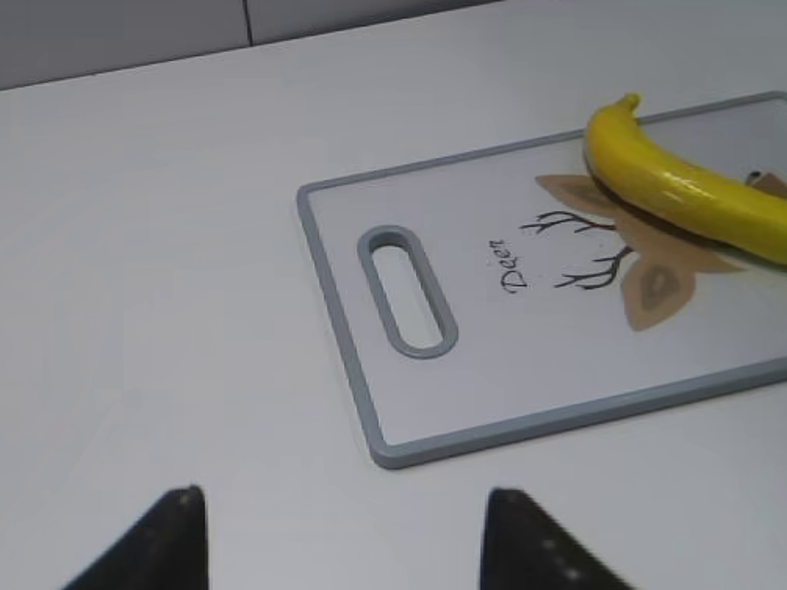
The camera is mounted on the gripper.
For alignment with the banana at (693,199), the direction of travel is right.
Along the gripper's pointing direction, the banana at (693,199) lies ahead of the fingertips by 341 millimetres.
